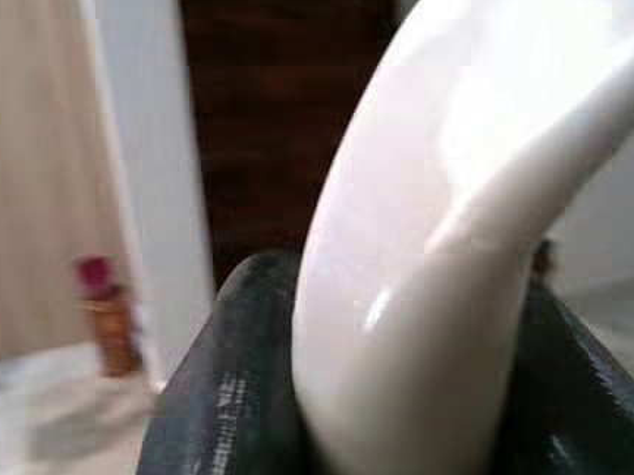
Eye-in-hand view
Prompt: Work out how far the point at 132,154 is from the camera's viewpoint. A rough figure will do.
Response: 38 in

